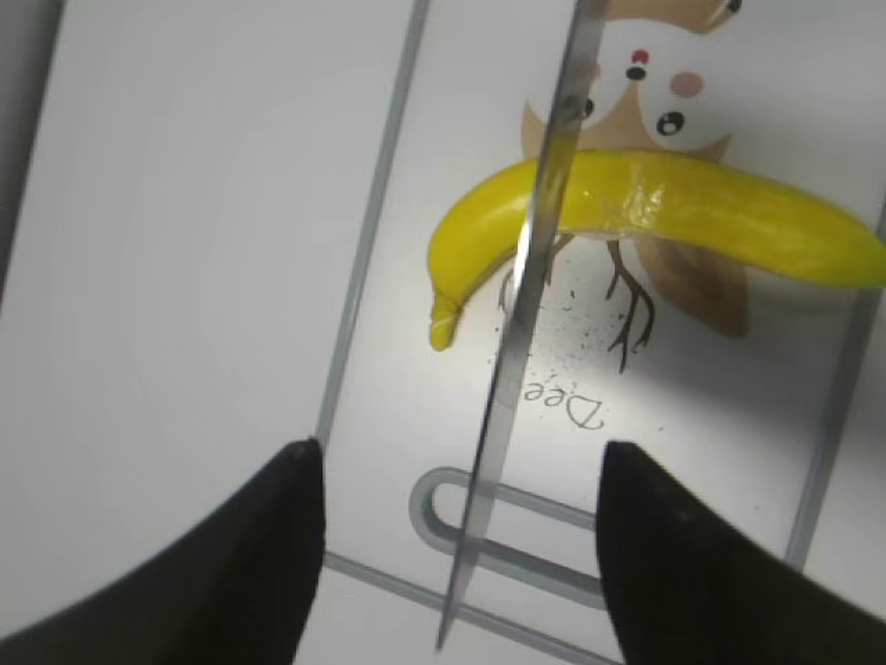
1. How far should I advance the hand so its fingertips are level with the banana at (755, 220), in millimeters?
150mm
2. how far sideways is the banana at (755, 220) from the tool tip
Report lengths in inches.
4.4in to the right
